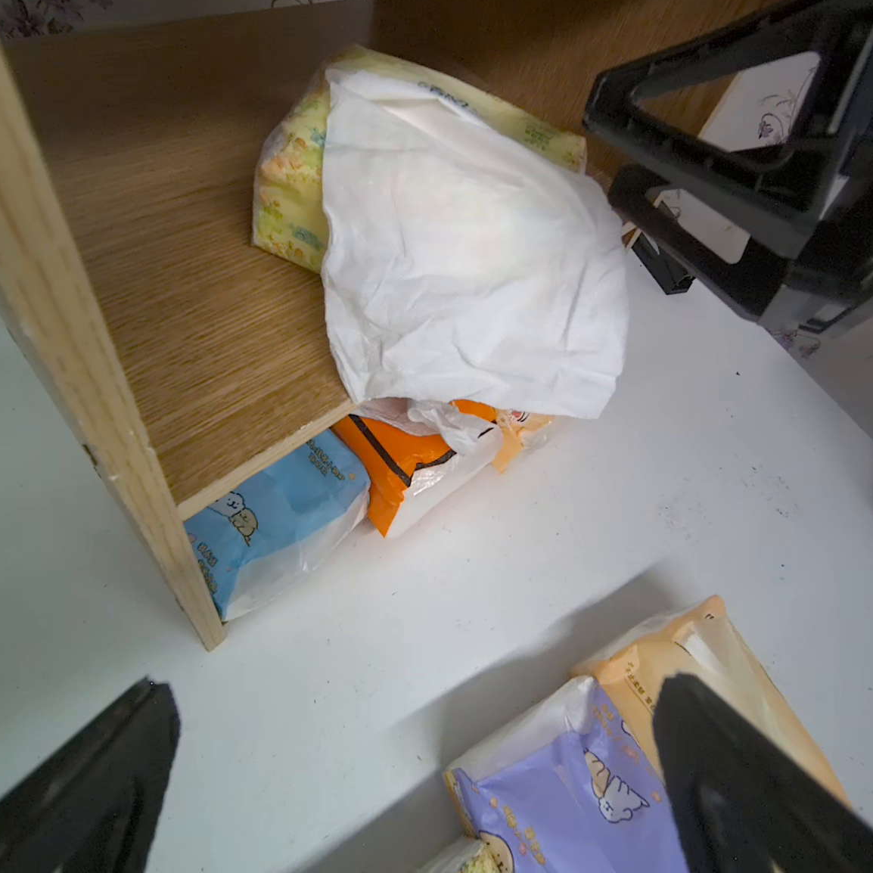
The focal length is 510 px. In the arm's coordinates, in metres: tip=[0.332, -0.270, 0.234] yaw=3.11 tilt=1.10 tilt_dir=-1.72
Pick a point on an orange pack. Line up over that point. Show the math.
Orange pack: pixel (395, 452)
Going straight down, the gripper lands at: (326, 766)
Offset right in the image ≈ 0.017 m
Offset up in the image ≈ 0.131 m
Image right, in the arm's axes = (cos(yaw), sin(yaw)) = (cos(3.11), sin(3.11)) = (-1.000, 0.032)
Image up, in the arm's axes = (-sin(yaw), cos(yaw)) = (-0.032, -1.000)
Move = offset right * image right + offset up * image up = 0.017 * (-1.000, 0.032) + 0.131 * (-0.032, -1.000) = (-0.021, -0.130) m
Target = tip + move = (0.332, -0.270) + (-0.021, -0.130) = (0.311, -0.400) m
Distance to move = sqrt((-0.021)^2 + (-0.130)^2) = 0.132 m
Lined up before moving (within 0.02 m)? 0.132 >= 0.02, so no
